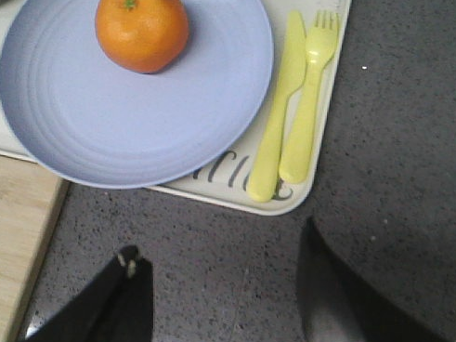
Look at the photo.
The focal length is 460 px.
Is the plate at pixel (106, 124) left or right of the gripper, and by how much? Report lengths in m. Positive means right. -0.094
Is the orange left or right of the gripper, and by how much? Report lengths in m. Count right as positive. -0.058
how much up/down does the arm need to go, in the gripper's own frame, to face the orange straight on
Report lengths in m. Count down as positive. -0.044
How far is the orange in front of your fingers, counting only the gripper's forward direction? Report lengths in m. 0.250
